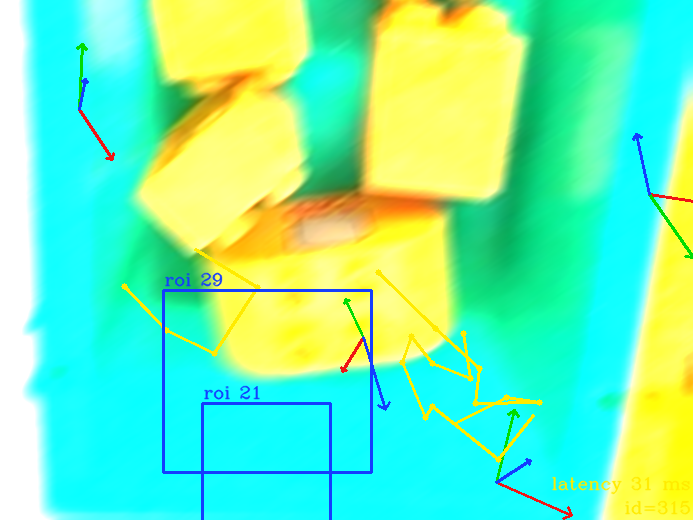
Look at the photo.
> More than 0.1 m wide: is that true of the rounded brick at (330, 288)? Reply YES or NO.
NO
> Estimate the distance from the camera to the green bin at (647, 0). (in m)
0.161 m
